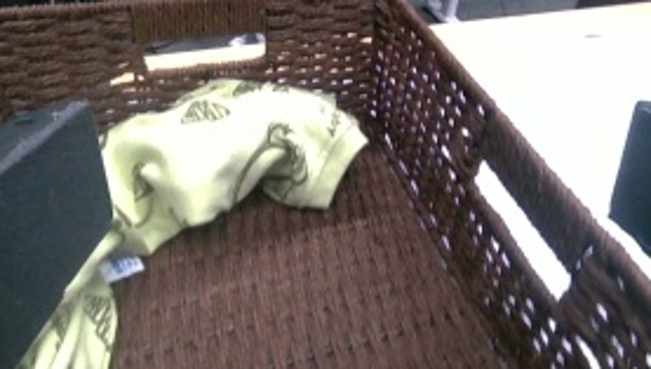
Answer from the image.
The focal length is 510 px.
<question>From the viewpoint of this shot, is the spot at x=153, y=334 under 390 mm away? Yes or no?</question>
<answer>Yes</answer>
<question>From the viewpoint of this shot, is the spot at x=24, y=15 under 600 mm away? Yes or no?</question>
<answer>Yes</answer>
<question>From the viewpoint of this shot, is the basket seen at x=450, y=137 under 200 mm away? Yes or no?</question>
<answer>No</answer>
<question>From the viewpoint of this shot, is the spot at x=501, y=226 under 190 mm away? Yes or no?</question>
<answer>No</answer>
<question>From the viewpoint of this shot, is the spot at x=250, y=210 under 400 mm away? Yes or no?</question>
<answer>Yes</answer>
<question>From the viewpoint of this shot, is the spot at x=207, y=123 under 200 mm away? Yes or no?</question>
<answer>No</answer>
